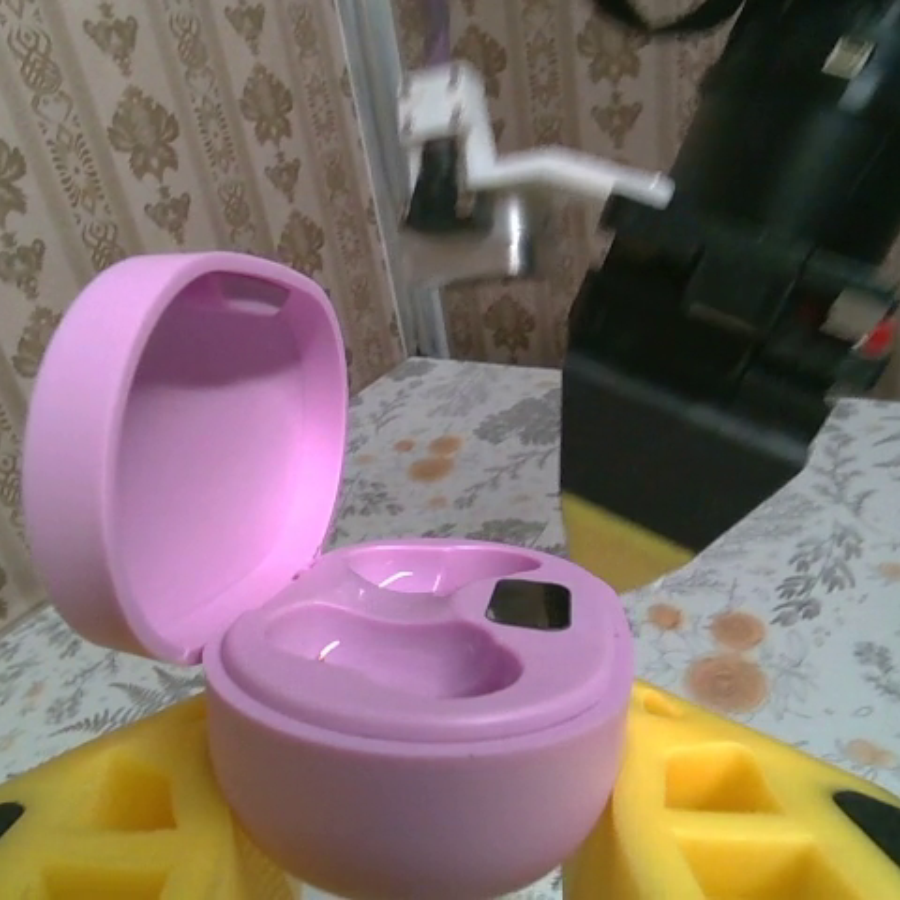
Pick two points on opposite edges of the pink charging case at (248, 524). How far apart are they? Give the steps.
Physical span ≈ 5.9 cm
Opposite edges: (58, 327), (567, 855)
Span in pixels = √((567 - 58)² + (855 - 327)²) = 733 px
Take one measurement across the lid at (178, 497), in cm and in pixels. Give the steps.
Physical span ≈ 3.8 cm
Opposite edges: (159, 659), (207, 254)
Span in pixels = √((207 - 159)² + (659 - 254)²) = 408 px
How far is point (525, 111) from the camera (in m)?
0.711
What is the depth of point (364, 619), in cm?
7.4
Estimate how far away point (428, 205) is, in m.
0.196
